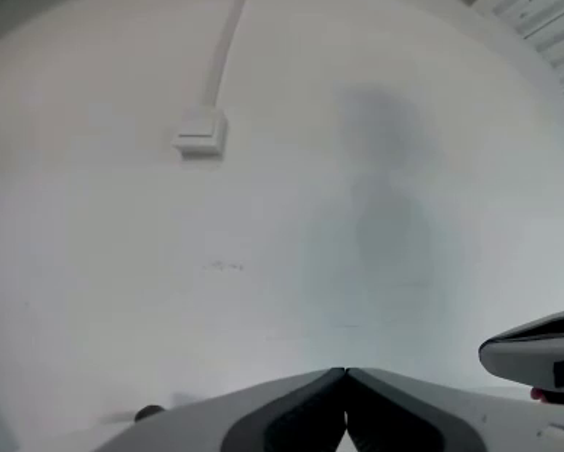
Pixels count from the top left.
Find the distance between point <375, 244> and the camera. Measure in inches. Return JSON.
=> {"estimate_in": 17.8}
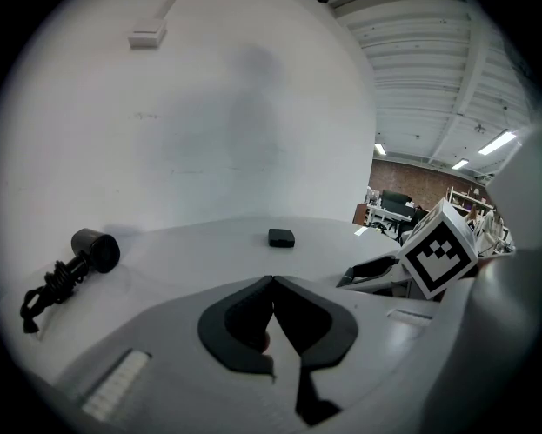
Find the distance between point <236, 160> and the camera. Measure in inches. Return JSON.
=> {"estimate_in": 15.7}
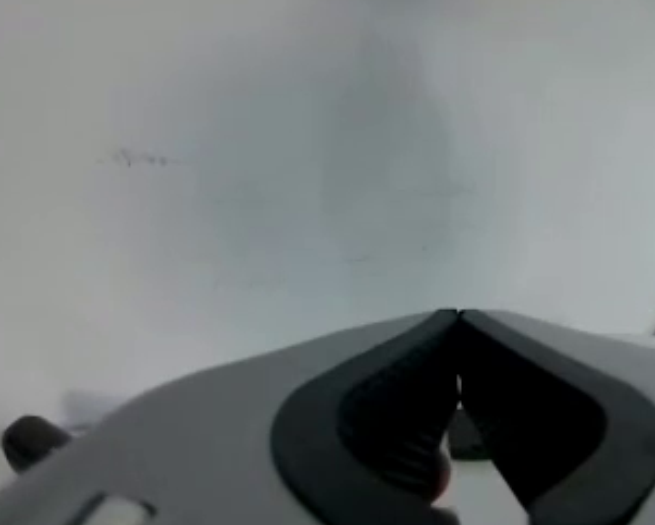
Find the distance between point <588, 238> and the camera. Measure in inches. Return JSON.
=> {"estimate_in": 24.9}
